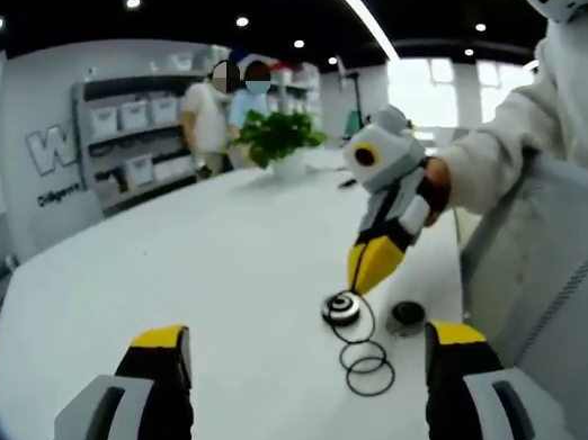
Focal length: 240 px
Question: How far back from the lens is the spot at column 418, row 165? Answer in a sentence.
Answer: That's 21.6 centimetres.

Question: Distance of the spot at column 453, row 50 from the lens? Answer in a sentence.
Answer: It's roughly 328.0 centimetres from the lens.

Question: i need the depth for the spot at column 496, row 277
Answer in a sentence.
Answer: I'd estimate 22.0 centimetres.

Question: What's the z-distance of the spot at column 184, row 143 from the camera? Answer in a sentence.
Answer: I'd estimate 271.2 centimetres.

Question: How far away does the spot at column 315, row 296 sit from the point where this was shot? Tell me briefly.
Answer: Somewhere near 29.2 centimetres.

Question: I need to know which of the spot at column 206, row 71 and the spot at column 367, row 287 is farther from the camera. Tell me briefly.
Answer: Probably the spot at column 206, row 71.

